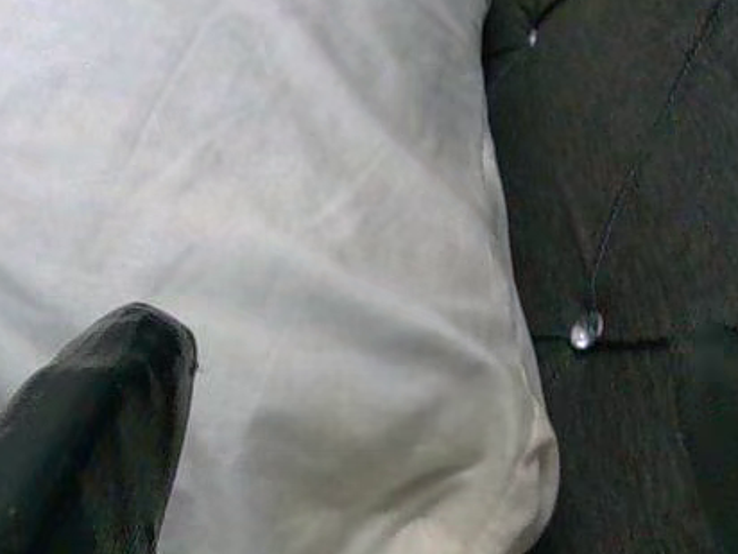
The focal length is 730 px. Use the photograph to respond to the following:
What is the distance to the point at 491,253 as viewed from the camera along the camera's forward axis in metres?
0.291

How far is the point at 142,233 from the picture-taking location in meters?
0.223

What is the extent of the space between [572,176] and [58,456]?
352mm

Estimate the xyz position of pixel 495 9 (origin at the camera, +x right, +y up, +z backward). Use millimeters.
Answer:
(95, 199, -555)

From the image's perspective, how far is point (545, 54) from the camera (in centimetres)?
46.1

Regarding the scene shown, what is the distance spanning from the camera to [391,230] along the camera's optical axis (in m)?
0.258

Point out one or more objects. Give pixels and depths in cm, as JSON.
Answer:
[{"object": "pillow", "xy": [167, 129], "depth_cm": 24.9}]

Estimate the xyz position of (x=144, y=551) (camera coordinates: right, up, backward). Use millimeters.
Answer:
(-26, -32, -83)

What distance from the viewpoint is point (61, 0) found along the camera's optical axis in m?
0.285

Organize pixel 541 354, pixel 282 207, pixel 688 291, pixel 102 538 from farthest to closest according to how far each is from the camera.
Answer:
1. pixel 541 354
2. pixel 688 291
3. pixel 282 207
4. pixel 102 538

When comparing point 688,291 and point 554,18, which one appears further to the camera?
point 554,18

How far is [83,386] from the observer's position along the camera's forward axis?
7.2cm

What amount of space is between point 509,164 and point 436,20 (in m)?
0.092

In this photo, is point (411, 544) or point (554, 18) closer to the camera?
point (411, 544)

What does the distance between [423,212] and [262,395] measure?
9.9cm

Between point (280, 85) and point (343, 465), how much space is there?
0.483ft

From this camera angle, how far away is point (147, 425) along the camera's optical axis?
0.263 feet

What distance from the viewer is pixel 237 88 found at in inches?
10.75
